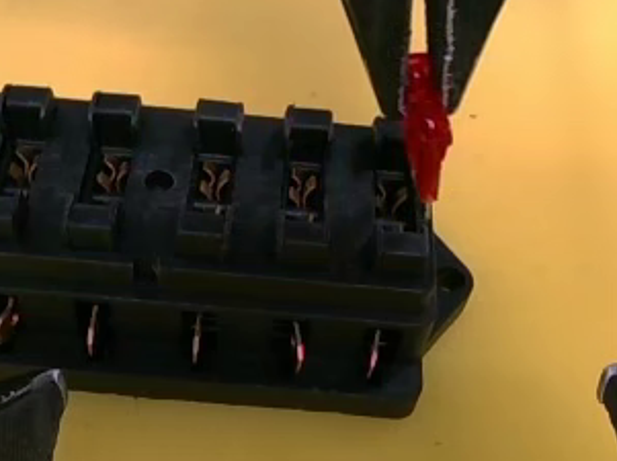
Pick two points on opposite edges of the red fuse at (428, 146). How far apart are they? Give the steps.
Real span ≈ 2.3 cm
Edges: (421, 53), (433, 202)
Span in the image = √((433 − 421)² + (202 − 53)²) = 149 px
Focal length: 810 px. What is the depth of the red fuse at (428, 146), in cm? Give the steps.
Depth = focal length × real span / span in the image = 810 × 2.3 / 149 = 12.5 cm
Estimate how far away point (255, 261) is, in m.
0.13
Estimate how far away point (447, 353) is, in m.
0.15
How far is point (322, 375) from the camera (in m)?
0.14
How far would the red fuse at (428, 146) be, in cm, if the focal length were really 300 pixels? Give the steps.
Depth = focal length × real span / span in the image = 300 × 2.3 / 149 = 4.6 cm
